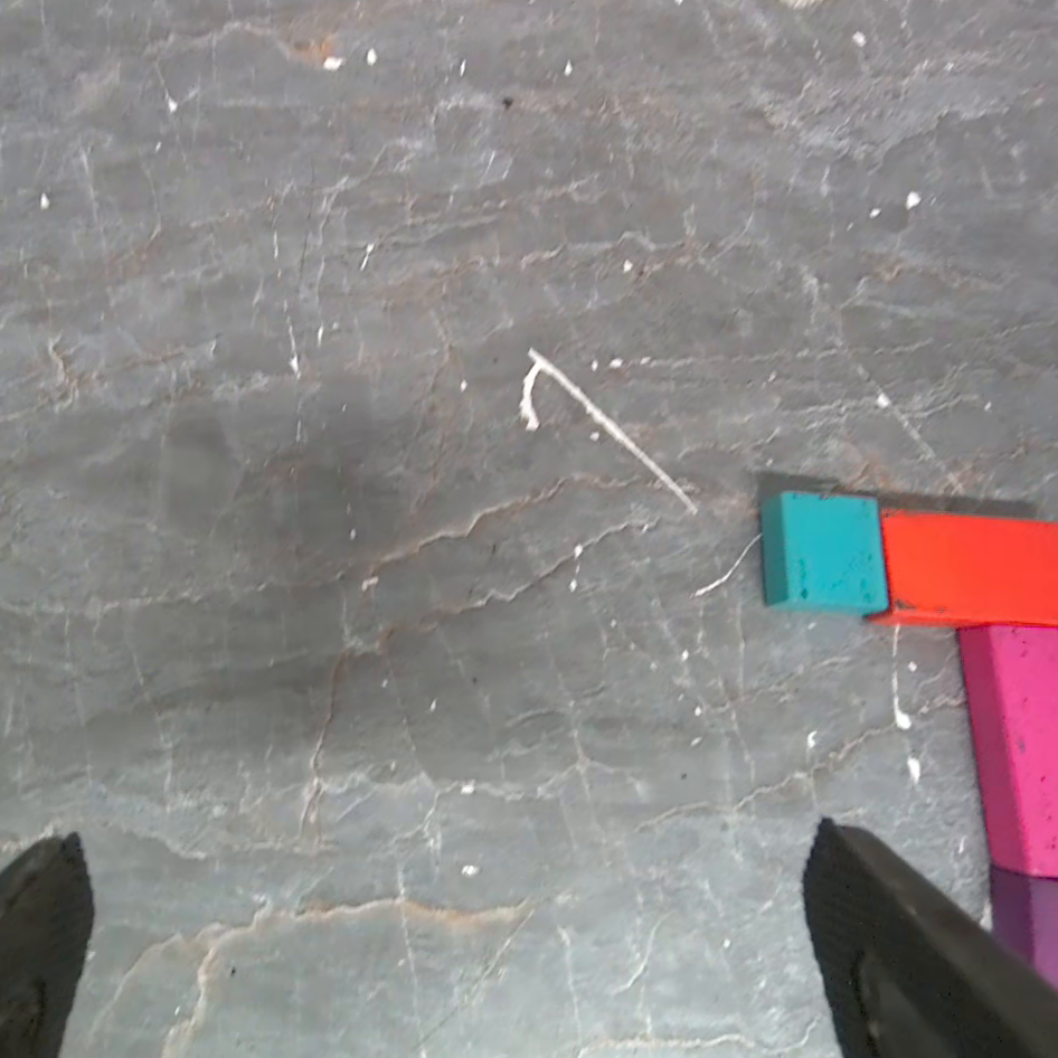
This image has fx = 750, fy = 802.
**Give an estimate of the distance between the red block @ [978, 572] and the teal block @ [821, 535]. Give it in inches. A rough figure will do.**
2

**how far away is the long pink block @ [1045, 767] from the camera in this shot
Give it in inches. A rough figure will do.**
8

